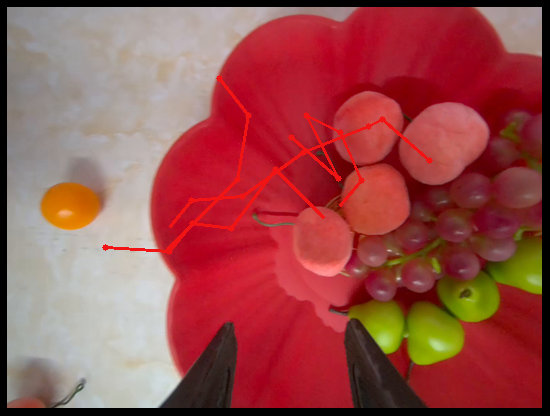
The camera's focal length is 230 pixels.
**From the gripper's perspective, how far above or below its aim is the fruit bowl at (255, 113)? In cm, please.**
6.9 centimeters up

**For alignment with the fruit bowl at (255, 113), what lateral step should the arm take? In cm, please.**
2.0 centimeters left

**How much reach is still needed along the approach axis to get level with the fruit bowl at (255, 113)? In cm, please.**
9.1 centimeters

